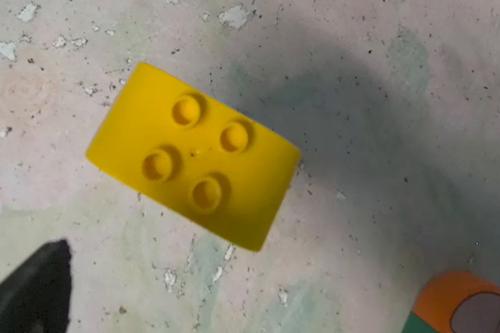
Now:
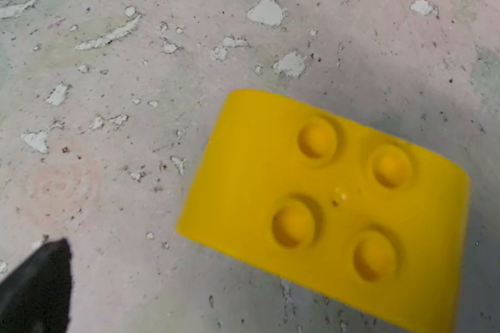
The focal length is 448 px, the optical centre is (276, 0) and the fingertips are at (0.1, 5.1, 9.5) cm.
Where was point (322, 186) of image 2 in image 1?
[185, 143]
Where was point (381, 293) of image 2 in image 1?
[207, 216]
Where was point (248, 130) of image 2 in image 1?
[146, 97]
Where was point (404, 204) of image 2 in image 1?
[238, 162]
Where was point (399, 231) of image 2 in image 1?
[231, 179]
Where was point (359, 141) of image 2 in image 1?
[216, 116]
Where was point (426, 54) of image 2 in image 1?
[354, 25]
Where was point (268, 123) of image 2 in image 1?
[154, 94]
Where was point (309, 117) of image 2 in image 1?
[183, 94]
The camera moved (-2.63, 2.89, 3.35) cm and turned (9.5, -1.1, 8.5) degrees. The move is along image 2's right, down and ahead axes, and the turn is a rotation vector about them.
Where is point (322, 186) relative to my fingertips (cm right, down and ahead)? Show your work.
Same point in image 1: (185, 143)
Lens distortion: small
With the camera's turn undone = (185, 143) rotated by (-9.5, 1.1, -8.5) degrees = (217, 242)
Shift in x = 217 − 322 = -105 px
Pixels from centre = 217 − 276 = -59 px
Depth = (focal length × move right − pixels from centre × move ahead) / shift = (448 × (-2.63) − (-59) × 3.35) / (-105) = (-1178.24 − (-197.65)) / (-105) = -980.59 / (-105) = 9.3 cm
Right of the camera ≈ 1.0 cm
Down from the camera ≈ 3.6 cm
From the fingertips = (right, down, depth) − fingertips = (1.0, 3.6, 9.3) − (0.1, 5.1, 9.5) = (0.9, -1.5, -0.2) cm
Between the fingers? maybe
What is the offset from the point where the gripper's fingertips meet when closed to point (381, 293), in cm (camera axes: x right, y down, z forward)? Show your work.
Same point in image 1: (207, 216)
Lens distortion: small
With the camera's turn undone = (207, 216) rotated by (-9.5, 1.1, -8.5) degrees = (251, 324)
Shift in x = 251 − 381 = -130 px
Pixels from centre = 251 − 276 = -25 px
Depth = (focal length × move right − pixels from centre × move ahead) / shift = (448 × (-2.63) − (-25) × 3.35) / (-130) = (-1178.24 − (-83.75)) / (-130) = -1094.49 / (-130) = 8.4 cm
Right of the camera ≈ 2.0 cm
Down from the camera ≈ 5.2 cm
From the fingertips = (right, down, depth) − fingertips = (2.0, 5.2, 8.4) − (0.1, 5.1, 9.5) = (1.9, 0.1, -1.1) cm
Between the fingers? yes
